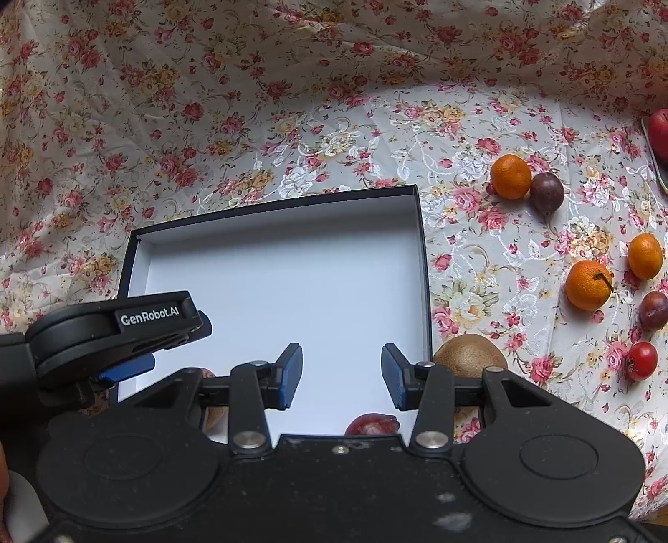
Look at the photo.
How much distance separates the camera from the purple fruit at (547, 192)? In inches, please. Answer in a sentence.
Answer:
Relative to the camera, the purple fruit at (547, 192) sits at a depth of 8.7in.
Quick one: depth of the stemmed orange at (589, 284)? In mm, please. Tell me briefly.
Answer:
The stemmed orange at (589, 284) sits 185mm from the camera.
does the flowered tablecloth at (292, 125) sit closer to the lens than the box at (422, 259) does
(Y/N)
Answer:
N.
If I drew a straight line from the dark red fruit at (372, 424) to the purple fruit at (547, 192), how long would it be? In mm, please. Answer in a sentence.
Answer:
The purple fruit at (547, 192) lies at a distance from the dark red fruit at (372, 424) of about 236mm.
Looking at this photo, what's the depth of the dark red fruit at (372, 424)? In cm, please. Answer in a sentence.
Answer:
The camera is separated from the dark red fruit at (372, 424) by 20.1cm.
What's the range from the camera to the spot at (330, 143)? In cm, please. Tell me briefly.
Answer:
From the lens, the spot at (330, 143) is about 32.5cm away.
